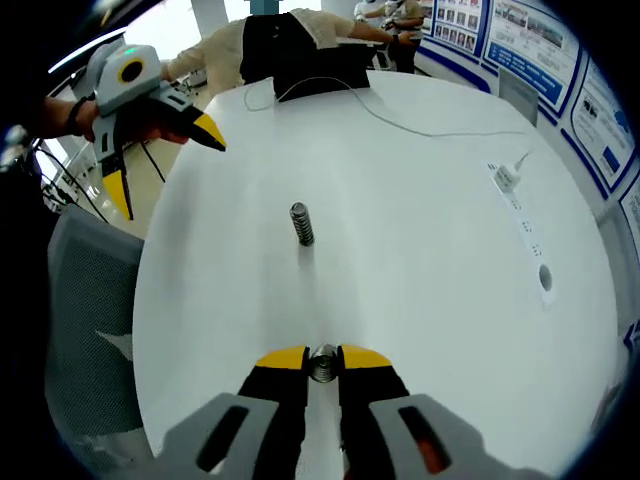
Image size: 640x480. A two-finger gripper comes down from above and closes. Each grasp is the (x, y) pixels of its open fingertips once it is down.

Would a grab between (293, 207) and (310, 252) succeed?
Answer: Yes

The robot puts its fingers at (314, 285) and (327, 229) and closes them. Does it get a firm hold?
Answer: No

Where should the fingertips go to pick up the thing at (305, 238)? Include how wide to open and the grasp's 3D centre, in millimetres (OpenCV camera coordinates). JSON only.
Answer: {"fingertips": [[297, 252], [308, 205]], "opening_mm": 52, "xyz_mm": [-19, -19, 196]}

